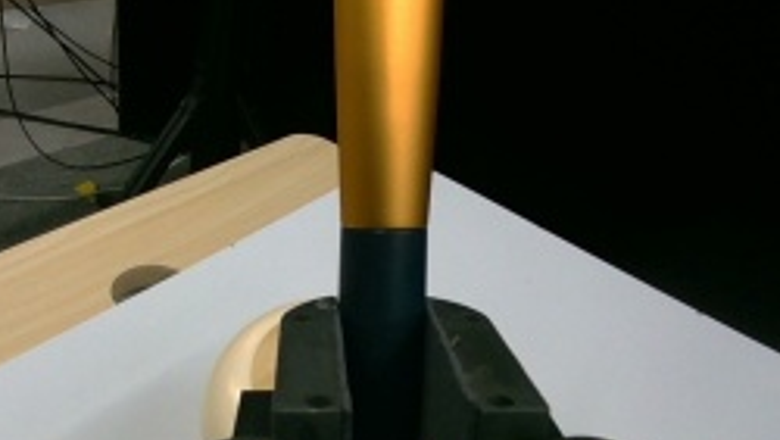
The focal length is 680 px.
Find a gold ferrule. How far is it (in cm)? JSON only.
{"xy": [375, 48], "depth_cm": 7.9}
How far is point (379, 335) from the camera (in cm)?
9.3
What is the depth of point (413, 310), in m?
0.093
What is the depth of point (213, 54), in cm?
126.6
